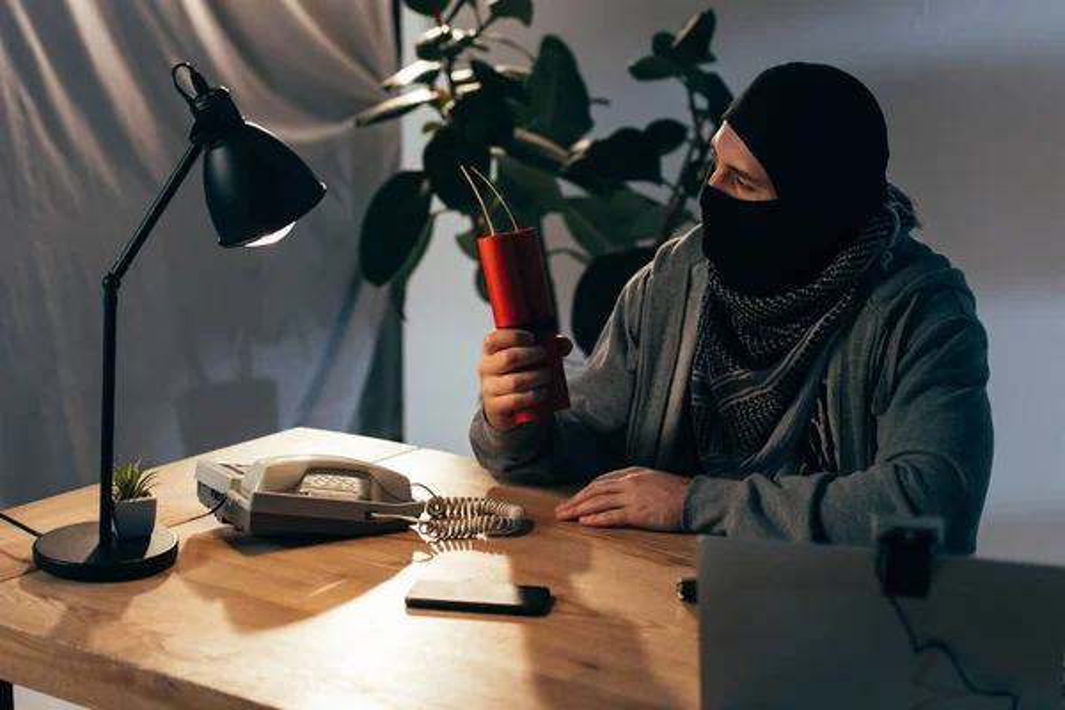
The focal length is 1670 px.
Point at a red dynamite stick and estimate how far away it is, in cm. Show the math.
Position in the image: (526, 307)
Endpoints: (504, 235), (556, 410)
Size in pixels = √((556 - 504)² + (410 - 235)²) = 183 px
True size ≈ 19.2 cm
Depth = focal length · true size / size in pixels = 1670 · 19.2 / 183 = 175.2 cm
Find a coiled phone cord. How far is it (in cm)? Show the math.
Position in the image: (464, 517)
Endpoints: (371, 513), (524, 519)
Size in pixels = √((524 - 371)² + (519 - 513)²) = 153 px
True size ≈ 16.7 cm
Depth = focal length · true size / size in pixels = 1670 · 16.7 / 153 = 182.3 cm
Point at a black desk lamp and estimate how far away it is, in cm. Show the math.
Position in the image: (240, 219)
Endpoints: (84, 581), (247, 123)
Size in pixels = √((247 - 84)² + (581 - 123)²) = 486 px
True size ≈ 48.3 cm
Depth = focal length · true size / size in pixels = 1670 · 48.3 / 486 = 166.0 cm
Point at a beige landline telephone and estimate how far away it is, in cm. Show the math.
Position in the image: (341, 499)
Endpoints: (199, 485), (522, 520)
Size in pixels = √((522 - 199)² + (520 - 485)²) = 325 px
True size ≈ 34.7 cm
Depth = focal length · true size / size in pixels = 1670 · 34.7 / 325 = 178.3 cm
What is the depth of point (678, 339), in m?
2.07
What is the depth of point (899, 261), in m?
1.91
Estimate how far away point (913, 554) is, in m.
1.28
